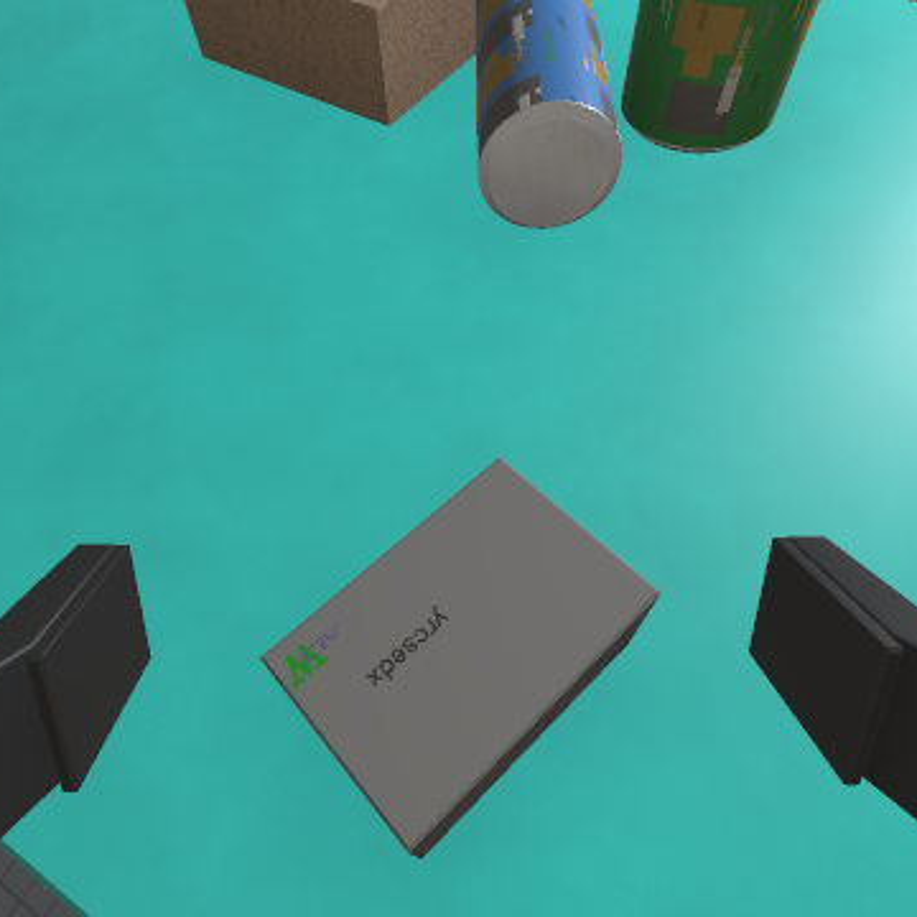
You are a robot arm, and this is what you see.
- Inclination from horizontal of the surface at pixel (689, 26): 90°
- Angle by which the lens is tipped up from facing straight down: 32°
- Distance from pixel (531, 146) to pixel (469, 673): 0.19 metres
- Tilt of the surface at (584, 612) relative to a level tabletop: 0°
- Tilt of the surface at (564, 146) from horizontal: 90°
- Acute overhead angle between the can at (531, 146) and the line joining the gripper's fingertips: 87°
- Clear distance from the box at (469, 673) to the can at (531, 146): 0.13 metres
